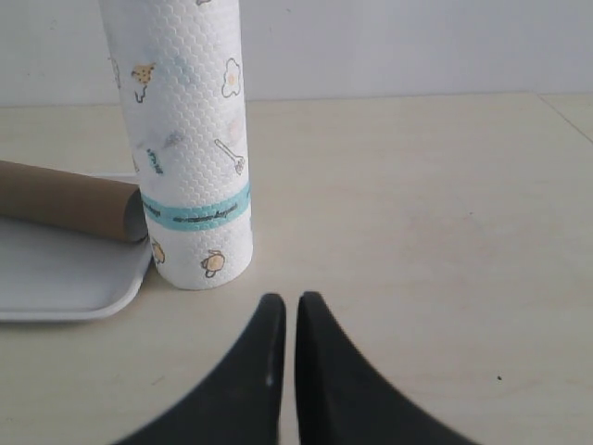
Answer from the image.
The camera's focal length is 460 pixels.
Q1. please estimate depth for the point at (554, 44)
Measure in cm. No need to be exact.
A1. The depth is 64 centimetres.

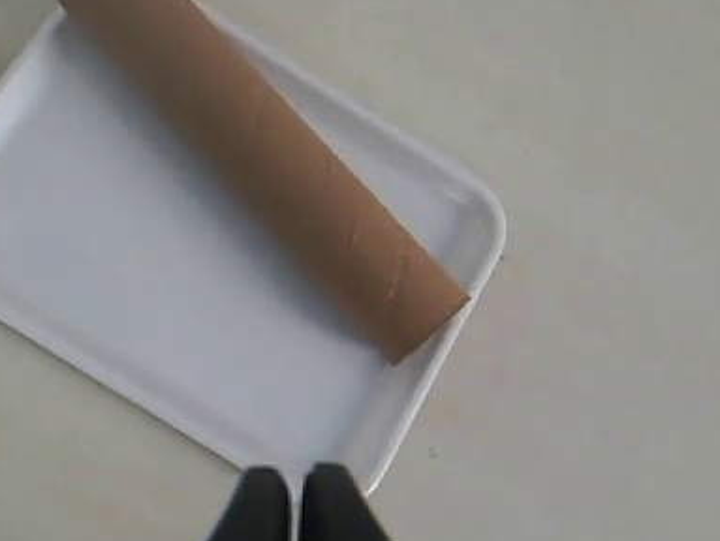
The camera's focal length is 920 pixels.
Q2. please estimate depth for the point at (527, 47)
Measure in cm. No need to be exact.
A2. The depth is 56 centimetres.

